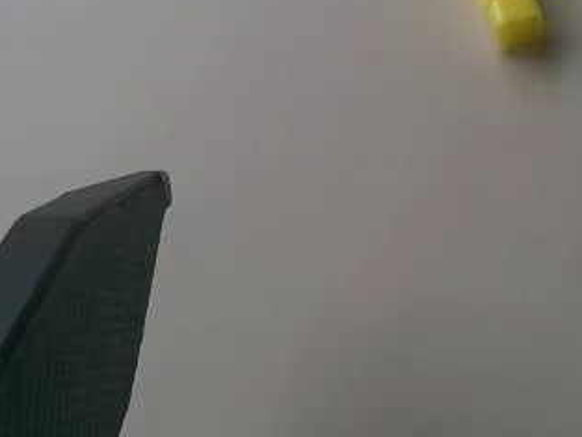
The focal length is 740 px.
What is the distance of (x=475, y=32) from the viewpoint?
5.83 inches

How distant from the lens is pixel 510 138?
13.7 cm

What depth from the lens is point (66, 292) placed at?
2.75 inches

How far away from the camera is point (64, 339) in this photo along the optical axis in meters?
0.070
